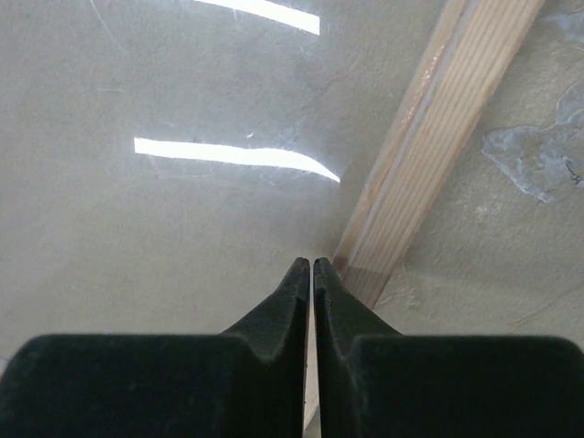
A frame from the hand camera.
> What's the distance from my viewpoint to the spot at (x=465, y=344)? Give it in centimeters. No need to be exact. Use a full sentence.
Along the camera's viewing axis, the spot at (x=465, y=344) is 3 centimeters out.
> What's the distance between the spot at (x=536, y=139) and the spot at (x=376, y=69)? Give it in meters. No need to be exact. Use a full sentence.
A string stretched from the spot at (x=536, y=139) to the spot at (x=376, y=69) would measure 0.06 meters.
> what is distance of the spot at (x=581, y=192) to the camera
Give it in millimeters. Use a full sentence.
The estimated depth of the spot at (x=581, y=192) from the camera is 125 millimeters.
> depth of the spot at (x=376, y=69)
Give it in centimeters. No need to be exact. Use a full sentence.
In this image, the depth of the spot at (x=376, y=69) is roughly 12 centimeters.
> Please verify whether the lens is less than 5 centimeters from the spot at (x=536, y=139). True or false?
false
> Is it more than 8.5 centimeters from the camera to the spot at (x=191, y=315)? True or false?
true
